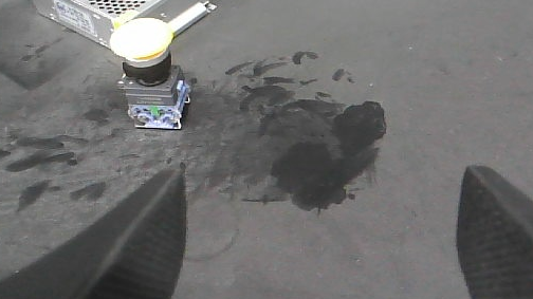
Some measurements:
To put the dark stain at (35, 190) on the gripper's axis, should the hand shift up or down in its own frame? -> Down
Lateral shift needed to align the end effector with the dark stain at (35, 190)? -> Left: 181 mm
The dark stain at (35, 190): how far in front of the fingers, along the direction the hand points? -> 190 mm
